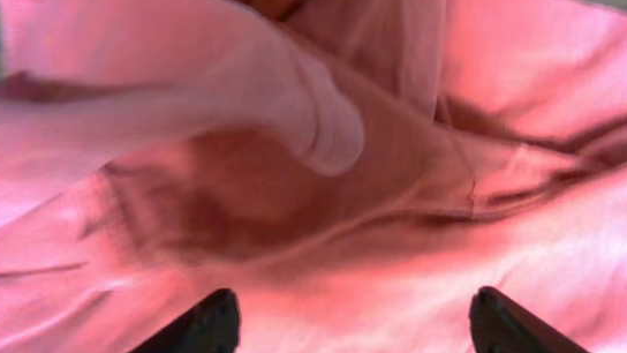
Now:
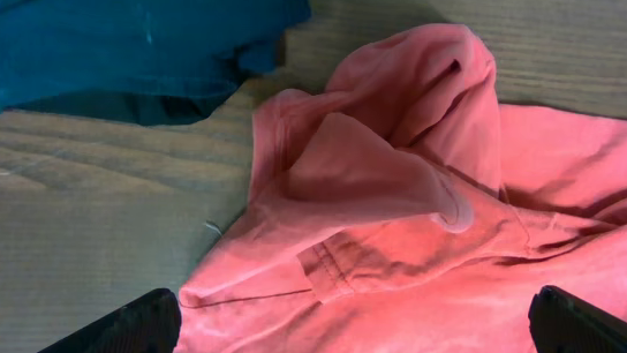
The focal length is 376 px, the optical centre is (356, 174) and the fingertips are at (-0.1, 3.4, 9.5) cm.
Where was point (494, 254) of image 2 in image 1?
[415, 210]
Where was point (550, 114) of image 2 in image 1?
out of view
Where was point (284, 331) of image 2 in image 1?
[62, 330]
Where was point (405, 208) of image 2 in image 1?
[219, 117]
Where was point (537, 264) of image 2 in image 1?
[487, 225]
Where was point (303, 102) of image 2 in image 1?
out of view
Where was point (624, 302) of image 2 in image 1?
[606, 276]
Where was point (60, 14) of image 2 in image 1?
out of view
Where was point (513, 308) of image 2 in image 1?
[446, 289]
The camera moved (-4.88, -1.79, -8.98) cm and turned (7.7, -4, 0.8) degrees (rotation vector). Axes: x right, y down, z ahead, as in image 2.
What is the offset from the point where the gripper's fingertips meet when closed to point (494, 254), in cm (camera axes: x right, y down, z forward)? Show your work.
Same point in image 1: (415, 210)
Lens distortion: small
With the camera's turn undone = (415, 210) rotated by (-7.7, 4, -0.8) degrees = (445, 262)
Disparity in x = 445 − 494 = -49 px
Pixels from centre = 445 − 356 = 89 px
Depth = (focal length × move right − pixels from centre × move ahead) ÷ disparity = (376 × (-4.88) − 89 × (-8.98)) ÷ (-49) = (-1834.88 − (-799.22)) ÷ (-49) = -1035.66 ÷ (-49) = 21.1 cm
Right of the camera = (x − centre x) × depth ÷ focal length = (494 − 356) × 21.1 ÷ 376 = 7.7 cm
Down from the camera = (y − centre y) × depth ÷ focal length = (254 − 174) × 21.1 ÷ 376 = 4.5 cm
Offset = (right, down, depth) − fingertips = (7.7, 4.5, 21.1) − (-0.1, 3.4, 9.5) = (7.8, 1.1, 11.6) cm
Between the fingers? no
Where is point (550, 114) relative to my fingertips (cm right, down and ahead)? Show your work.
Same point in image 1: out of view, so can't triangulate
Estimated depth ≈ 26.3 cm
Right of the camera = (x − centre x) × depth ÷ focal length = (550 − 356) × 26.3 ÷ 376 = 13.6 cm
Down from the camera = (y − centre y) × depth ÷ focal length = (114 − 174) × 26.3 ÷ 376 = -4.2 cm
Offset = (right, down, depth) − fingertips = (13.6, -4.2, 26.3) − (-0.1, 3.4, 9.5) = (13.7, -7.6, 16.8) cm
Between the fingers? no
